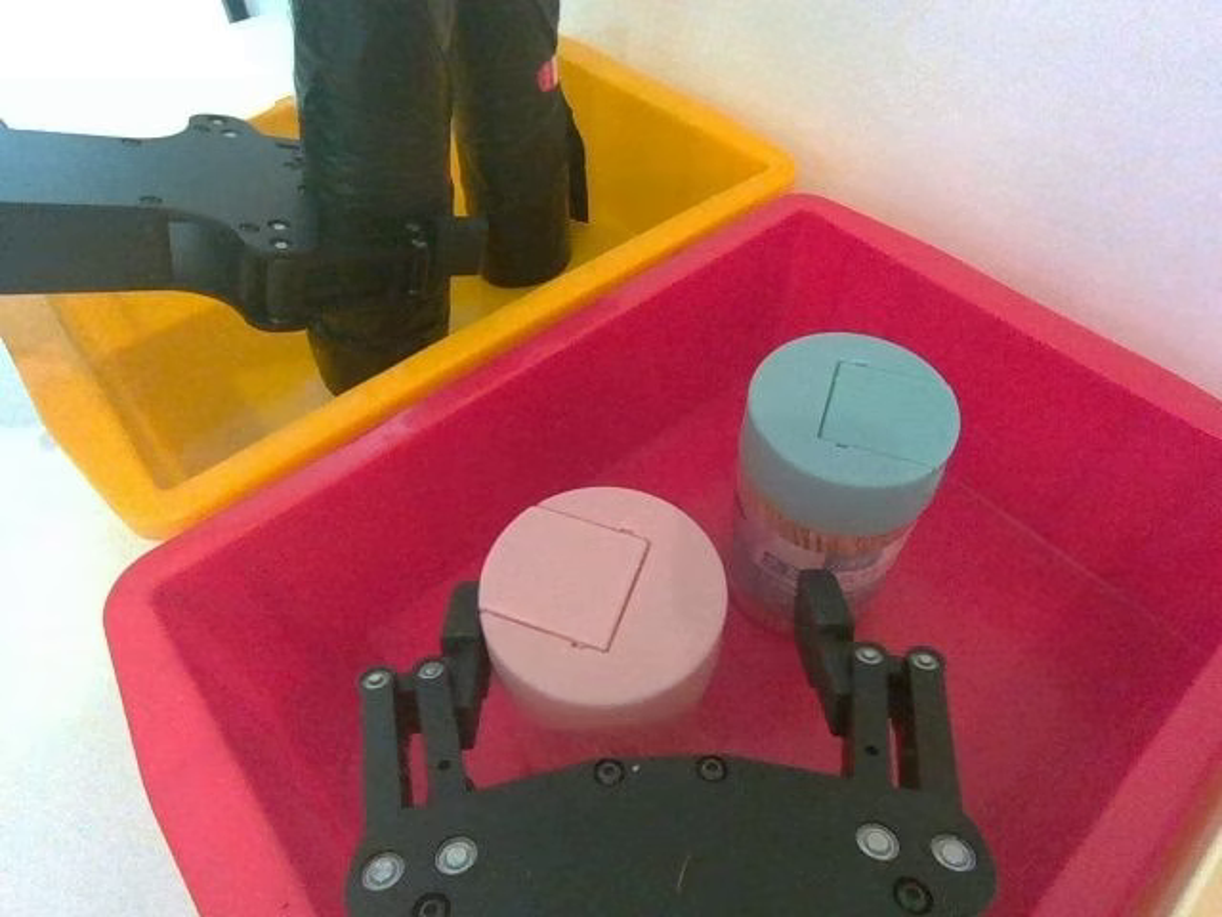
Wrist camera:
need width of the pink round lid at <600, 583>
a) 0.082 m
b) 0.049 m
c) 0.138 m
b)
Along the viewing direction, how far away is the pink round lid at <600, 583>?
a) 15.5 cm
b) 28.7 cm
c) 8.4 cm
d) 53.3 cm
a)
